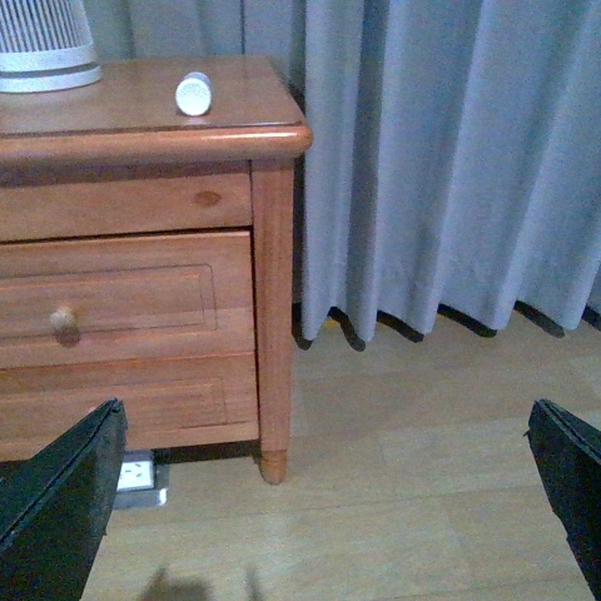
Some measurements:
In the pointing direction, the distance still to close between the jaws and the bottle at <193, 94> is 39 cm.
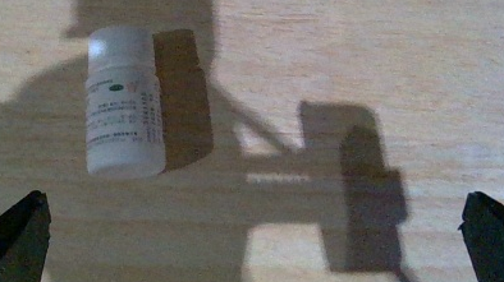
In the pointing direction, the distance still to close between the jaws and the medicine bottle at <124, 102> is 9 cm.
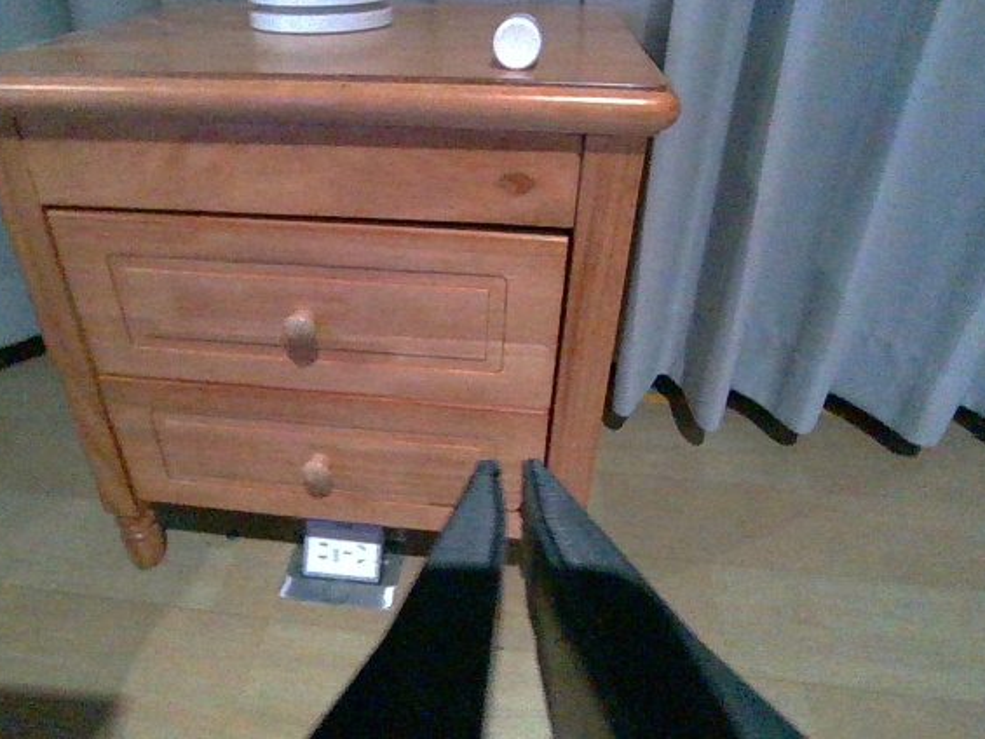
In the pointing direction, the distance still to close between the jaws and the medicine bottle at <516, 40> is 40 cm.
